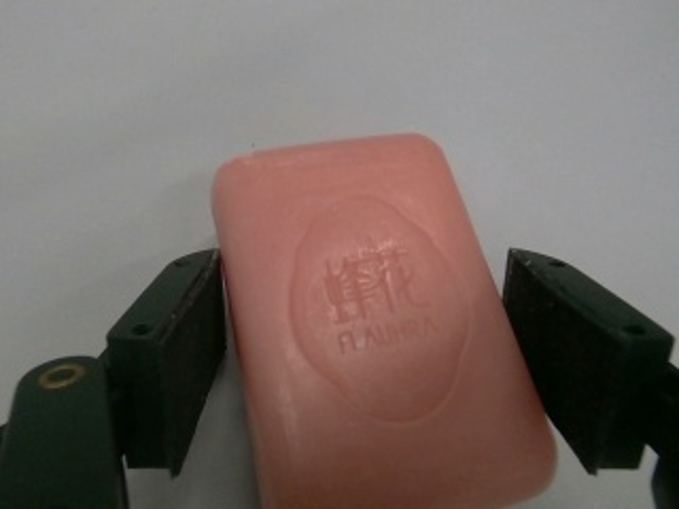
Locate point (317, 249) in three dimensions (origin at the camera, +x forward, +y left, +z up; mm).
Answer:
(88, 4, 1)

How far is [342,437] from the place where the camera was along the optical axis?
0.254 feet

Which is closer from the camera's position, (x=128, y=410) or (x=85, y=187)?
(x=128, y=410)

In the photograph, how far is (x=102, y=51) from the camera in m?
0.134

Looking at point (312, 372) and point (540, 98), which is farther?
point (540, 98)

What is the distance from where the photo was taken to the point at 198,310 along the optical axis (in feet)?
0.253

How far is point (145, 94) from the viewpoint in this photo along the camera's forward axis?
13.0cm

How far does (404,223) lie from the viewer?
93mm

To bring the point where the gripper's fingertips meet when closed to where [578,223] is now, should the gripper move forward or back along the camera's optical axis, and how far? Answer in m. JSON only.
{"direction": "forward", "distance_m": 0.020}

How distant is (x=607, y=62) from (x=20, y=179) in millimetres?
187

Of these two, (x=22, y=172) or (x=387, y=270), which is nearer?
(x=387, y=270)

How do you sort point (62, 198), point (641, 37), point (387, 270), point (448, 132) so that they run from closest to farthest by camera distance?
1. point (387, 270)
2. point (62, 198)
3. point (448, 132)
4. point (641, 37)

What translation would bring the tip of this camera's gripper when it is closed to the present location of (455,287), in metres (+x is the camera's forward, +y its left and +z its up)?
(-0.024, -0.019, 0.001)

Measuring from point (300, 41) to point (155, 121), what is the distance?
0.053m

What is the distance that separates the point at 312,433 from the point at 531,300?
0.046 metres

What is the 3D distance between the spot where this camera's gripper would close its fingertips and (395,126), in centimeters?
5.3

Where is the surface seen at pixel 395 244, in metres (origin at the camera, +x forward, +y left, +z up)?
(0.091, -0.011, 0.002)

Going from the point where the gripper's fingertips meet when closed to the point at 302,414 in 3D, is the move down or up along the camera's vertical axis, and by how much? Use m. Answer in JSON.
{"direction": "down", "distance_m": 0.020}

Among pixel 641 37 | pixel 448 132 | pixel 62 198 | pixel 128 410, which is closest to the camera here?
pixel 128 410

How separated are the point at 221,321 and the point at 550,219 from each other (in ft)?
0.315

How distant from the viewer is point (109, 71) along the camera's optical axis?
5.19 inches

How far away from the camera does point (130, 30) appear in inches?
5.46

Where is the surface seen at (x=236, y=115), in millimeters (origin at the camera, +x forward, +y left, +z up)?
(132, 30, 40)

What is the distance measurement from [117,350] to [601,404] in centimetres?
6.9

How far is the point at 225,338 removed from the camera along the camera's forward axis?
9.3 cm

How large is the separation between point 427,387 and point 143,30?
0.133 m

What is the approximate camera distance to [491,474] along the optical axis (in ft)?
0.261
